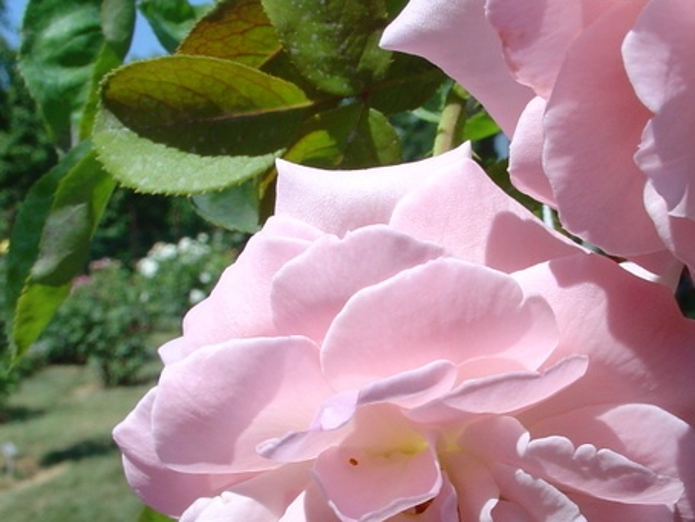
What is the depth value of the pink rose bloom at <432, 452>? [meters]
0.200 m

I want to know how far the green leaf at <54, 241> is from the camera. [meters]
0.270 m

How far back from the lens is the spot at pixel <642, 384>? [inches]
7.9 in

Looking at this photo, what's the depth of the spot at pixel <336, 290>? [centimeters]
19.4 cm

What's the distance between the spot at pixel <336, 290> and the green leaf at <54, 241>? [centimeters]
9.8 cm

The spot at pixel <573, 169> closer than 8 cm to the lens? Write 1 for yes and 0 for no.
0

